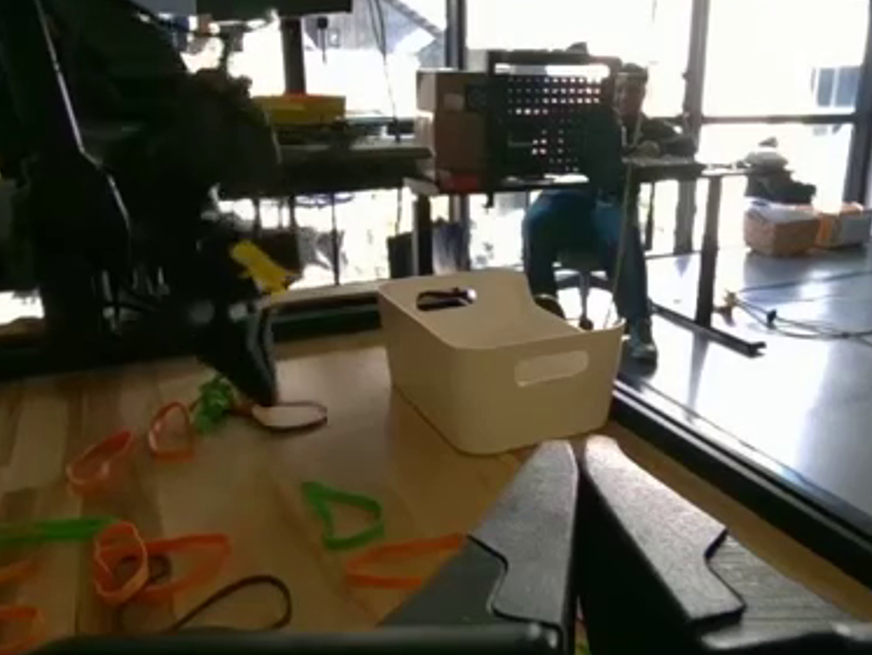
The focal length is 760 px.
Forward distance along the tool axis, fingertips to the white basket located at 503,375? 36.7 cm
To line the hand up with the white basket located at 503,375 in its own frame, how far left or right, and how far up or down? left 1.6 cm, down 14.0 cm
